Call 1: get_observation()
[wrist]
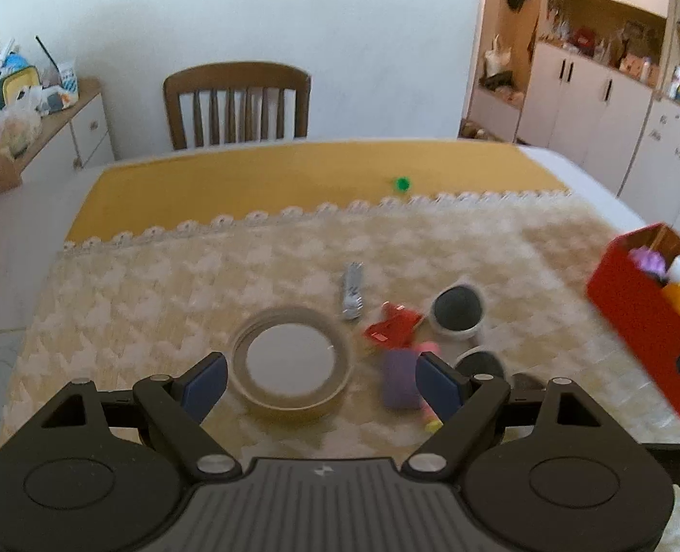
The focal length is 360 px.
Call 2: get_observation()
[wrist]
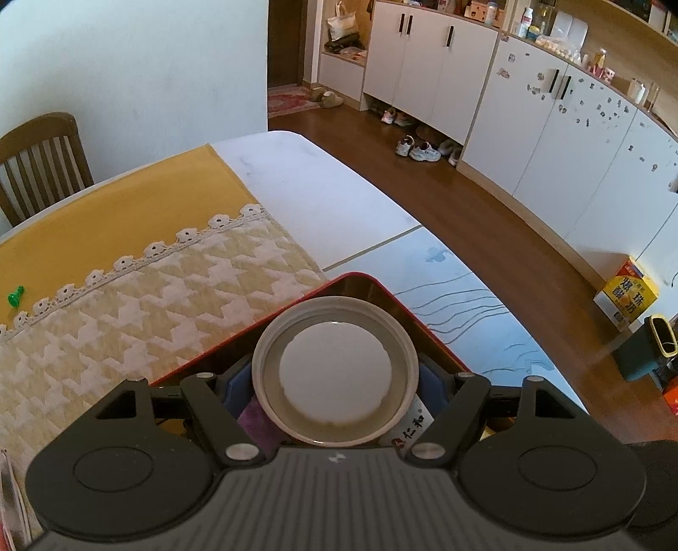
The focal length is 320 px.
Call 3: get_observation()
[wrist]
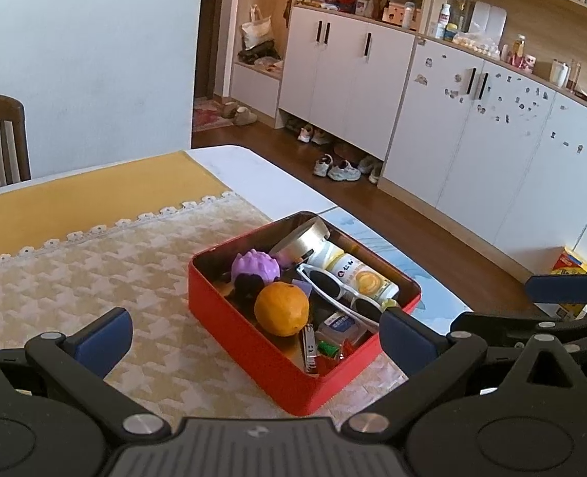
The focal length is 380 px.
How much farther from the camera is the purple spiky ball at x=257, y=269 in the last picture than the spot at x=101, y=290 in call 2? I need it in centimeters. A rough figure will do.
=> 16 cm.
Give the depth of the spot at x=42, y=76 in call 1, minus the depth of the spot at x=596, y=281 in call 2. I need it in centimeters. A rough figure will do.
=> -71 cm.
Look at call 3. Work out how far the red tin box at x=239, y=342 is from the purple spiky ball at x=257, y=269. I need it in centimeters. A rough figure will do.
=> Approximately 9 cm.
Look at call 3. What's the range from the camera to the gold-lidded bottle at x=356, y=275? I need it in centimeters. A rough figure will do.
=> Approximately 41 cm.
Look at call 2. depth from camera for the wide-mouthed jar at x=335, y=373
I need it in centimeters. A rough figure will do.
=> Approximately 13 cm.
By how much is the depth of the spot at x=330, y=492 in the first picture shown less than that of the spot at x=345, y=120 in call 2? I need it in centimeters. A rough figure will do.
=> 212 cm.
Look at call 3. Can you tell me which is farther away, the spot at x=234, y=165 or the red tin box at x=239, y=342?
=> The spot at x=234, y=165.
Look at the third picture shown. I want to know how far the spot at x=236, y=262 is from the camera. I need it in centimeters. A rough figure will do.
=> Approximately 40 cm.
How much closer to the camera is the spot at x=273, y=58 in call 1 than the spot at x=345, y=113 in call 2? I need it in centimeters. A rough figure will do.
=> 132 cm.
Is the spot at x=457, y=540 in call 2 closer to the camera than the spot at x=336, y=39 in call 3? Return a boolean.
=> True
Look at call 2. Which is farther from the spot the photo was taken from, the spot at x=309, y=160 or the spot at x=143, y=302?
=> The spot at x=309, y=160.
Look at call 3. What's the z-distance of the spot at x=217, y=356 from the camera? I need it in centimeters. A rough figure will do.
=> Approximately 36 cm.
